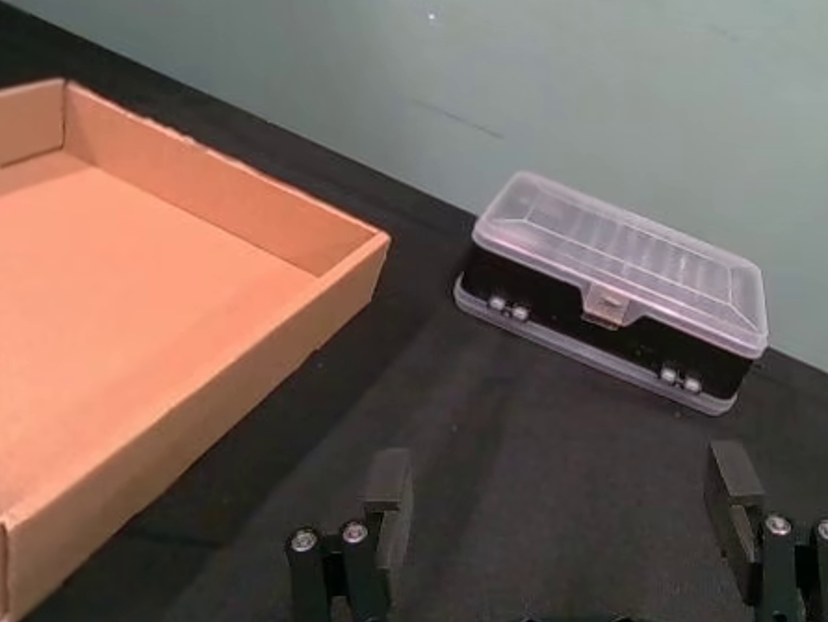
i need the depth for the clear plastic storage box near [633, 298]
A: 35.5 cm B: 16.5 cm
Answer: A
